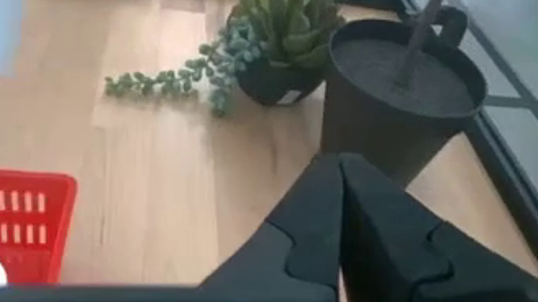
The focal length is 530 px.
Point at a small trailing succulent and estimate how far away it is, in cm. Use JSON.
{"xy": [281, 23], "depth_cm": 42.0}
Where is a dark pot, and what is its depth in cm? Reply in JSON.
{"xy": [274, 86], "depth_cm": 44.7}
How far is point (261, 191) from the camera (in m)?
0.398
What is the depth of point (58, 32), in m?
0.495
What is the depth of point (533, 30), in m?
2.909
